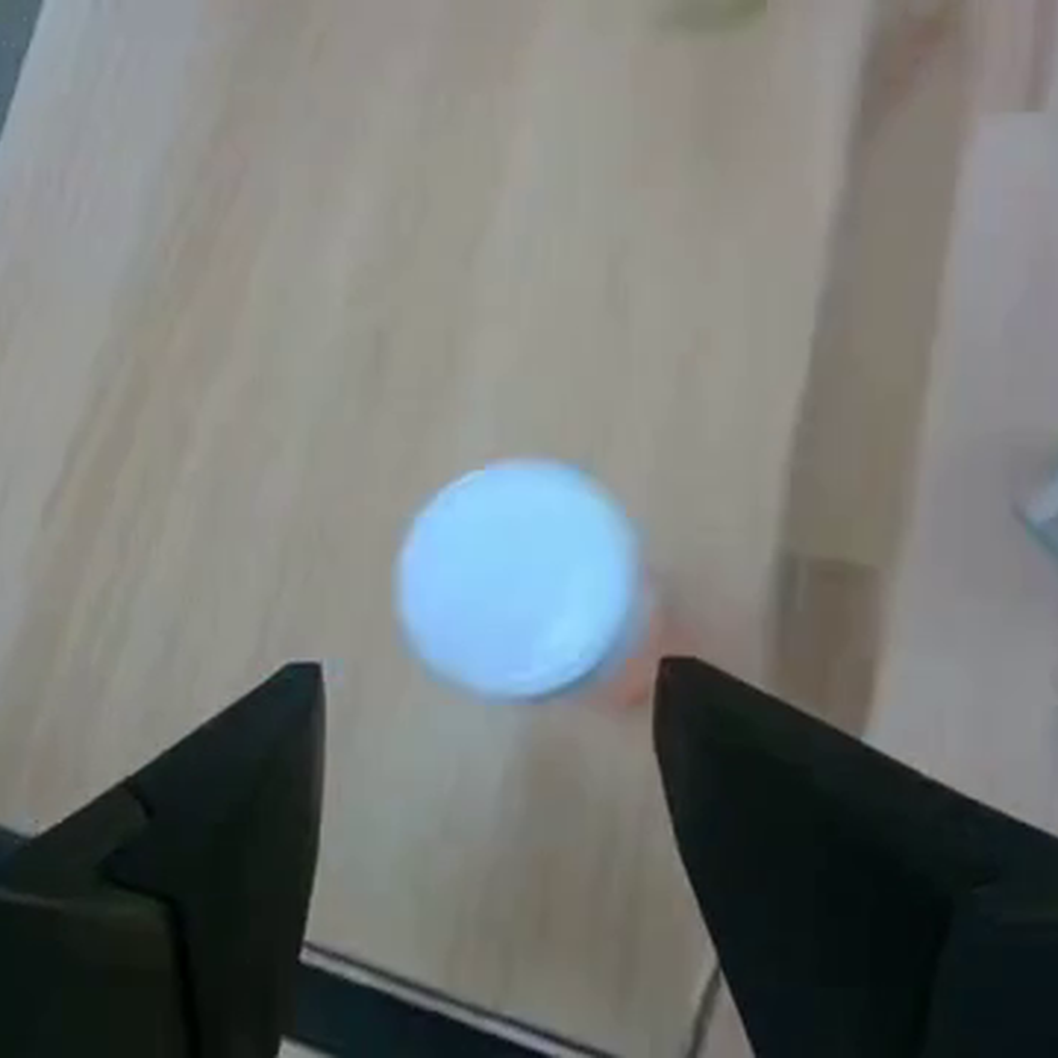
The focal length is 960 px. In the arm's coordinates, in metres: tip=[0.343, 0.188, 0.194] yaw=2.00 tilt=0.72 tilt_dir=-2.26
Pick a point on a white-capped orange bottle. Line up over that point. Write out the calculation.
White-capped orange bottle: at (515, 577)
Going straight down, the gripper lands at: (488, 705)
Offset right in the image ~ 0.006 m
Offset up in the image ~ 0.011 m
Image right, in the arm's axes = (cos(yaw), sin(yaw)) = (cos(2.00), sin(2.00)) = (-0.416, 0.909)
Image up, in the arm's axes = (-sin(yaw), cos(yaw)) = (-0.909, -0.416)
Move = offset right * image right + offset up * image up = 0.006 * (-0.416, 0.909) + 0.011 * (-0.909, -0.416) = (-0.012, 0.001) m
Goal = tip + move = (0.343, 0.188) + (-0.012, 0.001) = (0.331, 0.189) m
Distance to move = sqrt((-0.012)**2 + 0.001**2) = 0.012 m
Lined up before moving (within 0.02 m)? 0.012 < 0.02, so yes
